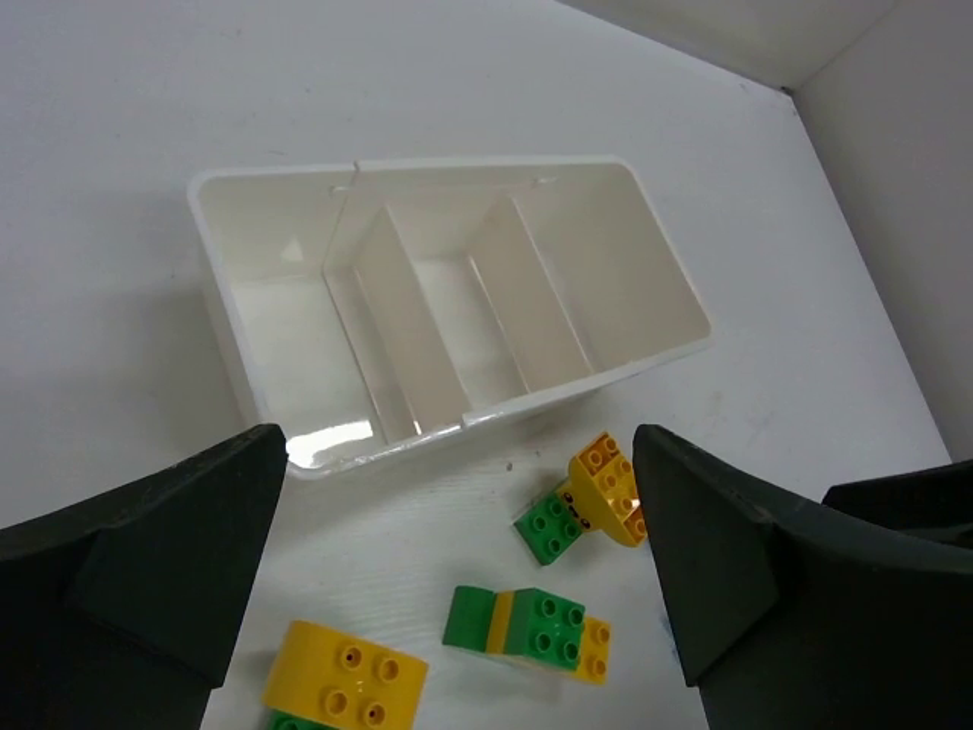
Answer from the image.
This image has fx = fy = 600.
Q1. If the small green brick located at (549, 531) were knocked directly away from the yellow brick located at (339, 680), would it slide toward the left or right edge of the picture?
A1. Right.

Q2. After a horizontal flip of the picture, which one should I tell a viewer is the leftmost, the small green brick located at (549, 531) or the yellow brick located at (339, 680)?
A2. The small green brick.

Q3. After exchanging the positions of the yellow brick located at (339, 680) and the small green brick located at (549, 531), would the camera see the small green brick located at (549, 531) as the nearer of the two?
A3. Yes.

